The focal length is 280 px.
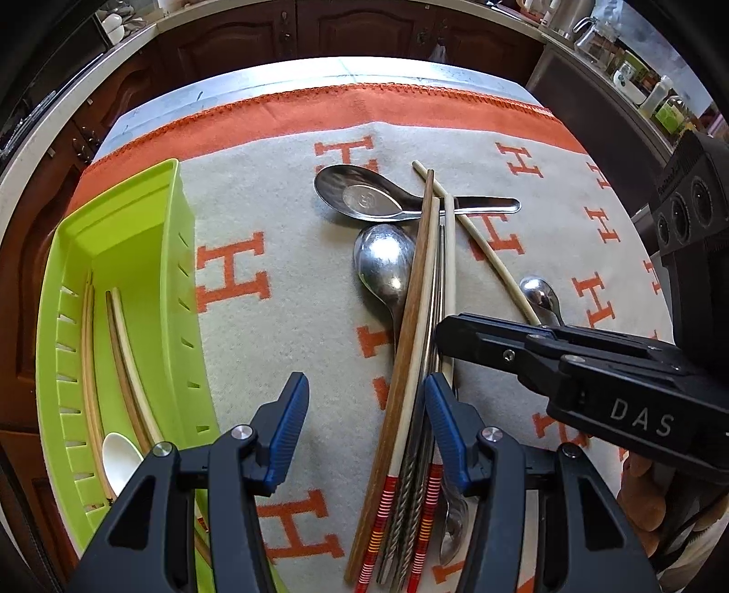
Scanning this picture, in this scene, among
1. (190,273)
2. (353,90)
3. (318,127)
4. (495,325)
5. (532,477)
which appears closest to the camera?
(532,477)

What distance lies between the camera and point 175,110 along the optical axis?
212 millimetres

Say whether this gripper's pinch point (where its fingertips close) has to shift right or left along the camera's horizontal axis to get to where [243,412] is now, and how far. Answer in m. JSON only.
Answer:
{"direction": "left", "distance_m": 0.060}

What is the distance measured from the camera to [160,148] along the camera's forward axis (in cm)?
18.2

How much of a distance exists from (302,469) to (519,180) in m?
0.273

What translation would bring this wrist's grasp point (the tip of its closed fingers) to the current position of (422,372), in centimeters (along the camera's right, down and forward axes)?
(2.8, -0.6, -0.6)

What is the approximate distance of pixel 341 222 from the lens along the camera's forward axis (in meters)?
0.168

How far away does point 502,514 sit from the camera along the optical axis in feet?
0.143

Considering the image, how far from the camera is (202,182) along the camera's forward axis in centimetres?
17.0

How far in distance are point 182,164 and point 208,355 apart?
165mm

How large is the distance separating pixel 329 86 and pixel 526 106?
0.289 m

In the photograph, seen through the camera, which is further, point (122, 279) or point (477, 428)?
point (122, 279)

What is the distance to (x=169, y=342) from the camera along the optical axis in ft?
0.305

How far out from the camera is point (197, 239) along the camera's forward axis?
0.510 feet

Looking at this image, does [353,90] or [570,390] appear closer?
[570,390]

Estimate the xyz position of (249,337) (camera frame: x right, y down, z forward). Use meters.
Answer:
(-0.060, 0.015, 0.140)

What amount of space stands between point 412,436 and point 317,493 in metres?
0.057

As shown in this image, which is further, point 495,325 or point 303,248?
point 303,248

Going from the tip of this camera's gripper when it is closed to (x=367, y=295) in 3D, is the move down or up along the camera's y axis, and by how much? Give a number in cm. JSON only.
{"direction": "up", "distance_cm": 4.2}

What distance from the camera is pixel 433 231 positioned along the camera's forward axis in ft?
0.493

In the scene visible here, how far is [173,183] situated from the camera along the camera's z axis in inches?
4.52

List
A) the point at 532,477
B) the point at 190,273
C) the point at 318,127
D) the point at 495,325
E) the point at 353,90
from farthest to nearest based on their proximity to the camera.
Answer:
the point at 353,90, the point at 318,127, the point at 190,273, the point at 495,325, the point at 532,477

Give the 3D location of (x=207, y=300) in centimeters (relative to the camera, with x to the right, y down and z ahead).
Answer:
(-8.9, -0.5, 14.4)

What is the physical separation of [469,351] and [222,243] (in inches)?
5.98

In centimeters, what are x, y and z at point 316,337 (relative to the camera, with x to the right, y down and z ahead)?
(-2.4, 1.4, 14.4)

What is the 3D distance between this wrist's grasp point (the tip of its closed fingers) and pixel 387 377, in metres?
0.017

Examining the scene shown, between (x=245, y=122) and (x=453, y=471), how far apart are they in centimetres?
28.5
